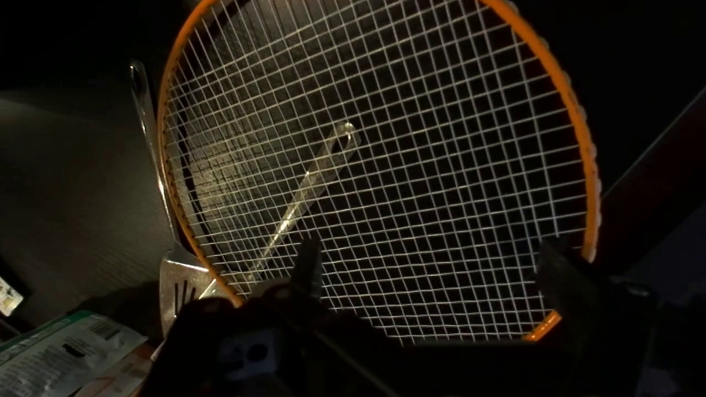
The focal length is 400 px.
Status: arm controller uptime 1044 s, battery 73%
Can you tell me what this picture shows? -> A racket with an orange frame and pale strings fills most of a dimly lit view, with metal kitchen utensils behind and beside it, some packets at the lower left, and my dark gripper at the bottom.
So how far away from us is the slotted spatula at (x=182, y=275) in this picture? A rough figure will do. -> The z-distance from the camera to the slotted spatula at (x=182, y=275) is 369mm.
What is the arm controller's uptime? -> The arm controller's uptime is 1044 s.
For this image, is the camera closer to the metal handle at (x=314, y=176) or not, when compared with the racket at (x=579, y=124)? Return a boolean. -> False
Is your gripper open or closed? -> My gripper is open, with its dark fingers spread apart.
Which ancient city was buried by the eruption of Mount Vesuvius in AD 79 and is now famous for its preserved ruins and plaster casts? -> The city was Pompeii.
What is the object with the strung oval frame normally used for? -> Hitting a shuttlecock or ball
